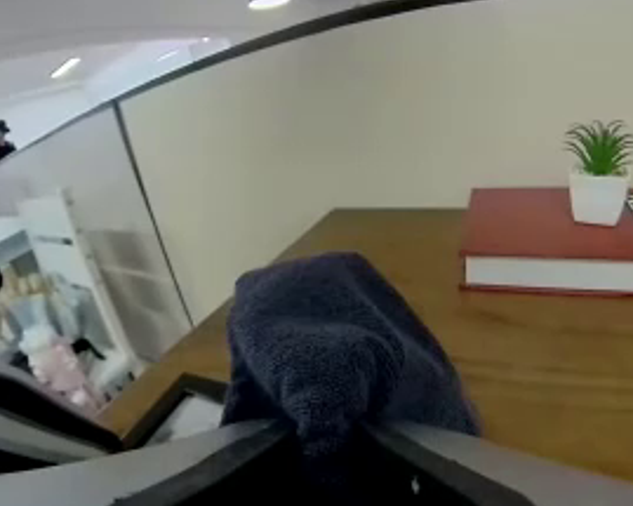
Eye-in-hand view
Input: How far from the camera would you say the cloth at (323, 342) is?
Output: 106mm
Input: From this vantage point, how far off is the spot at pixel (135, 123)?
Output: 692mm
Input: Say the depth of the spot at pixel (187, 260).
Output: 812mm
Input: Using depth, how far is the spot at pixel (198, 212) from the cloth at (323, 342)?
Output: 665mm
Input: the depth at the spot at pixel (175, 156)?
Output: 674mm
Input: Is the spot at pixel (125, 304) less than 640mm out from the lens? Write 1 for yes and 0 for no.
Output: 0
Input: I need the actual distance from the spot at pixel (175, 156) to the spot at pixel (125, 304), not the on-screen one.
Output: 693mm
